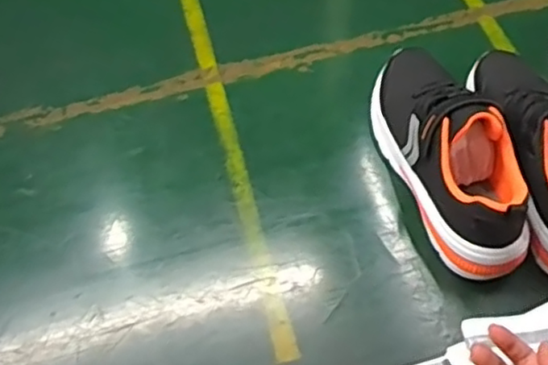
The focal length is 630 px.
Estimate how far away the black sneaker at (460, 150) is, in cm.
61.4
